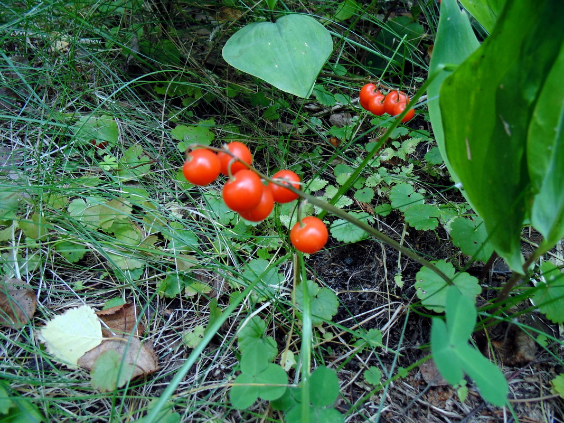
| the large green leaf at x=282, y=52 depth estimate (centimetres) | 19.5 |
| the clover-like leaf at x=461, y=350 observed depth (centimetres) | 12.5 |
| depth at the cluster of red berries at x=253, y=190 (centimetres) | 12.0 |
